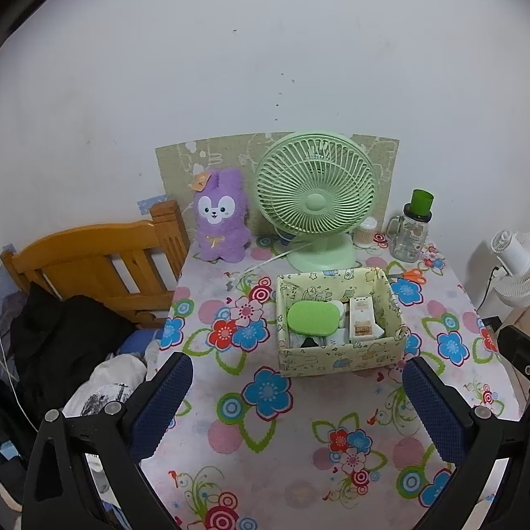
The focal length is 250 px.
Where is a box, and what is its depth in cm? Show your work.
Location: (326, 285)
Opposite edges: (337, 270), (346, 371)
Span in the image = √((346 - 337)² + (371 - 270)²) = 101 px
Actual span ≈ 17.8 cm
Distance = focal length × actual span / span in the image = 250 × 17.8 / 101 = 44.1 cm
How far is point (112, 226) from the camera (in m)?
0.57
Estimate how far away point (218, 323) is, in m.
0.49
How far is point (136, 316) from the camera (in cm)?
84.3
